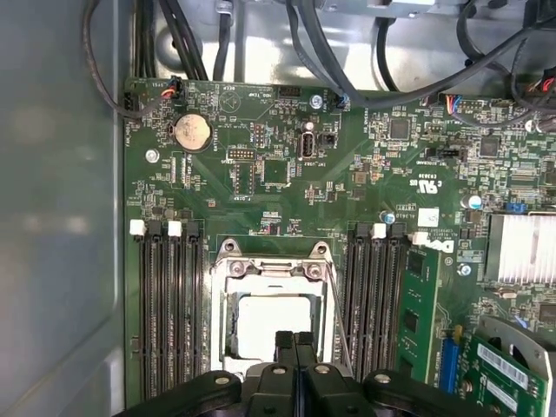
Depth reading at the green board at (287,174)? I need it in inches.
Answer: 8.1
Is it the spot at (30,69) or the spot at (213,76) that's farther from the camera?
Answer: spot at (213,76)
Determine the distance from the spot at (102,379) to the green board at (287,174). I need it in inches.
Answer: 6.1
How much distance separates the camera from the cpu cover at (261,265)? I need it in inches.
Answer: 8.0
I want to know how far the spot at (106,370) is from the camera. I need it in inches.
Answer: 7.7
Looking at this photo, what's the depth of the spot at (220,194)? I need it in inches.
Answer: 8.1
Judging by depth only, is the spot at (357,391) nearer to the viewer than the spot at (129,336)?
Answer: yes
The spot at (102,379) is how far from the camera? I need it in inches.
Answer: 7.5
